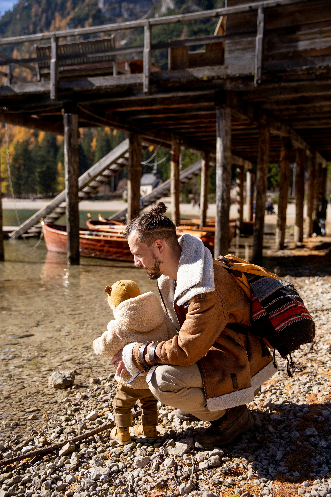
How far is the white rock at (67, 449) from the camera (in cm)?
294.5
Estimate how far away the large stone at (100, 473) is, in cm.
262.9
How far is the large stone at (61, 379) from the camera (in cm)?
418.4
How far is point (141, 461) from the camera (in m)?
2.703
